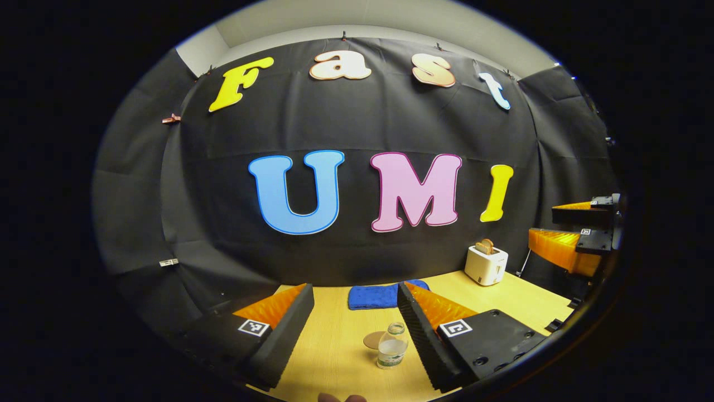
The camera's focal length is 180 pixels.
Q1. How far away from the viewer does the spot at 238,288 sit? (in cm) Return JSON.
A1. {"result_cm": 63.0}

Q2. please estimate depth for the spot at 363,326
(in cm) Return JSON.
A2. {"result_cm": 47.9}

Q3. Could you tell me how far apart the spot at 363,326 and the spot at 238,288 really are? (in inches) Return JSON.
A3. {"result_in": 24.1}

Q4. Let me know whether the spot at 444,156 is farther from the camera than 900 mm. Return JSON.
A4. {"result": false}

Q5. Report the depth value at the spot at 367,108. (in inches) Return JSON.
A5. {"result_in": 21.0}

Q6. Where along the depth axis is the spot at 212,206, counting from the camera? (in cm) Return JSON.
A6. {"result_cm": 55.4}

